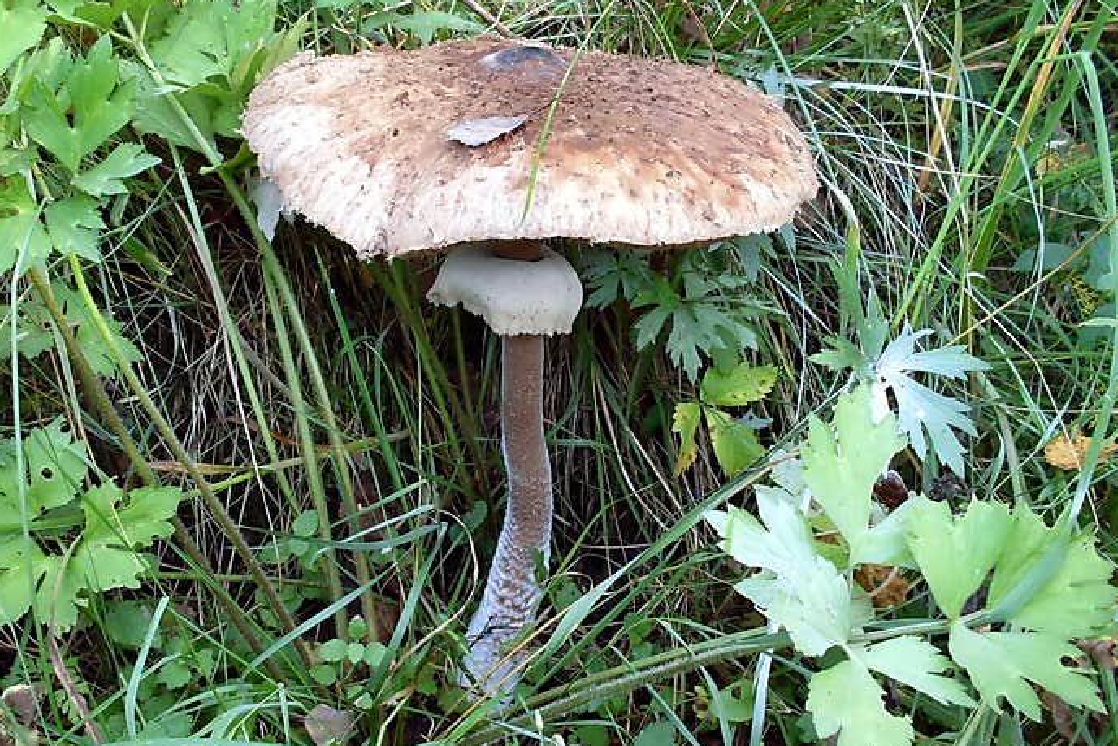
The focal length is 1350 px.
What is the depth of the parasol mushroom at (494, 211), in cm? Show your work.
Endpoints: (503, 40), (503, 700)
Actual size ≈ 21.1 cm
Apparent size = 700 - 40 = 660 px
Depth = focal length * actual size / apparent size = 1350 * 21.1 / 660 = 43.2 cm
